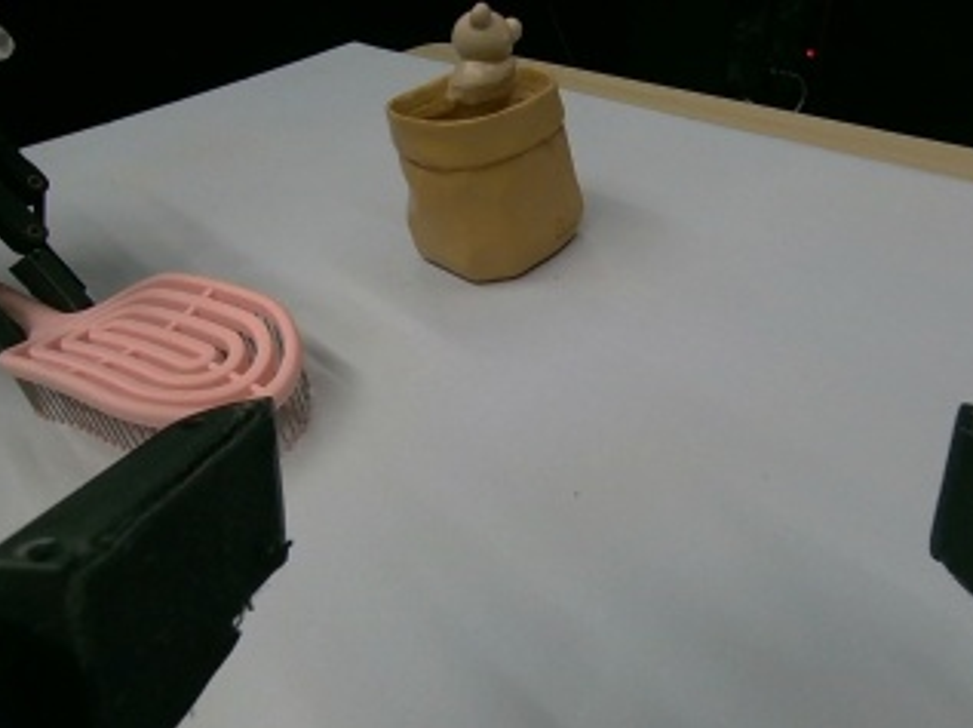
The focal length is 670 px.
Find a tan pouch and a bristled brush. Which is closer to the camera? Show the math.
Tan pouch: pixel (498, 204), depth ≈ 28.7 cm
Bristled brush: pixel (185, 345), depth ≈ 24.4 cm
Depths: 24.4 < 28.7
Answer: bristled brush
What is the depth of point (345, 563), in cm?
20.4
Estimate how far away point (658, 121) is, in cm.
44.0
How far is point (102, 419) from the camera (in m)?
0.248
